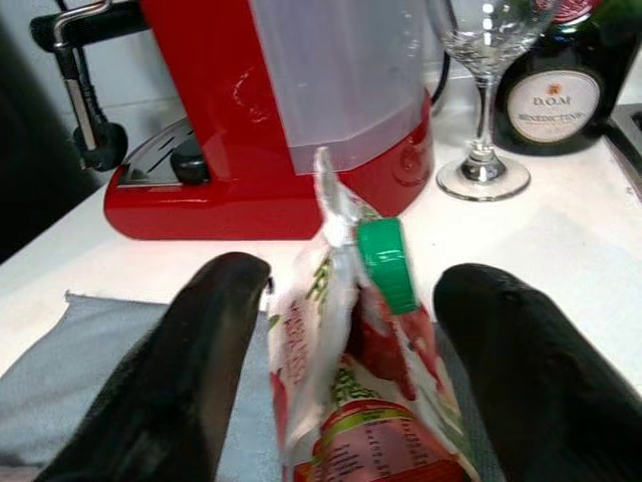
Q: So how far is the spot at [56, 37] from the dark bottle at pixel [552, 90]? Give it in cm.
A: approx 33.9 cm
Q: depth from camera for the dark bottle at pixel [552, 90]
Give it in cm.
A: It's roughly 27.5 cm from the lens.
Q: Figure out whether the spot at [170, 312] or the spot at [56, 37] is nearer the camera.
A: The spot at [170, 312] is nearer.
